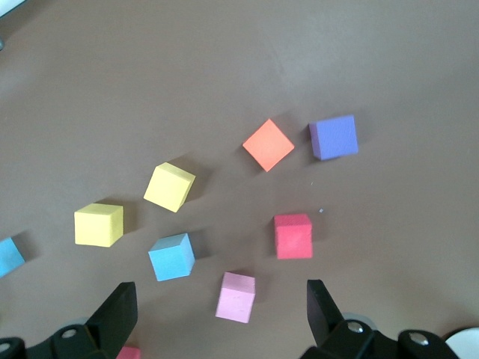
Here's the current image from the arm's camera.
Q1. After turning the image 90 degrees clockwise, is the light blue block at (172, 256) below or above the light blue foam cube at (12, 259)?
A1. below

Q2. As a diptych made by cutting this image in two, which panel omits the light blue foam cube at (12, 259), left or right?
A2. right

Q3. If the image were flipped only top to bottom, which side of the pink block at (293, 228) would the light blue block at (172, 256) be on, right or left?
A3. left

